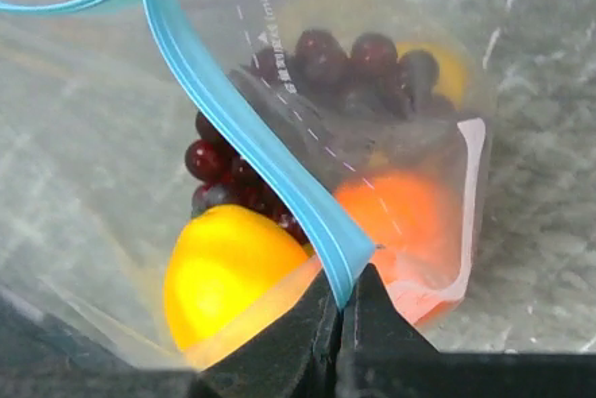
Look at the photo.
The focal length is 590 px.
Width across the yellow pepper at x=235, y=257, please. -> 5.3 cm
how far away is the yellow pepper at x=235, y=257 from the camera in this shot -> 22.3 cm
